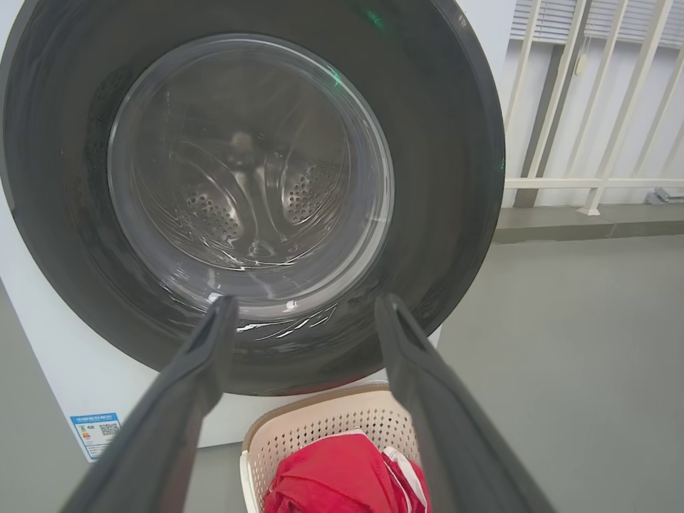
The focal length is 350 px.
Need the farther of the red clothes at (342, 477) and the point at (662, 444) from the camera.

Of the red clothes at (342, 477) and the point at (662, 444), the one farther from the camera is the point at (662, 444).

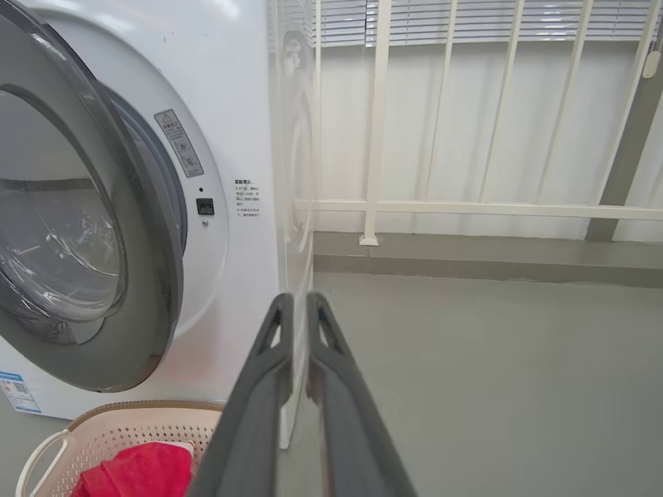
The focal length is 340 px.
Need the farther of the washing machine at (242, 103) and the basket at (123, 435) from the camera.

Of the washing machine at (242, 103) and the basket at (123, 435), the one farther from the camera is the basket.

